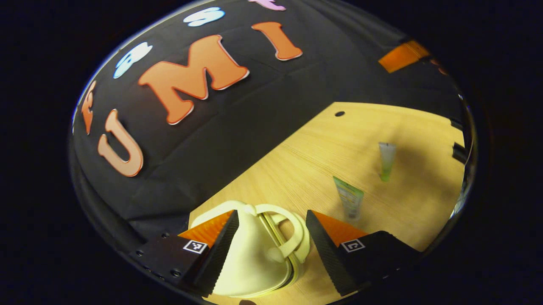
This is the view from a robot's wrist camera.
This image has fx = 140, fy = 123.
From where the camera stands, is the point at column 385, row 132 or the point at column 233, row 130 closer?
The point at column 385, row 132.
From where the camera stands, is the point at column 356, row 144 or the point at column 191, row 114 closer?
The point at column 356, row 144.
From where the camera stands, is the point at column 167, row 98 or the point at column 262, row 128 closer?
The point at column 167, row 98.
how far away is the point at column 217, row 237 from the camera in this shot
Give it in cm.
About 8.4 centimetres.
Not the pixel distance, the real one: how far is the point at column 191, row 114 from the point at column 385, row 132 in cm?
About 71.4 centimetres.
Give me the direct distance from the point at column 167, row 98 to the point at column 217, row 237. Give it in cm.
About 58.8 centimetres.
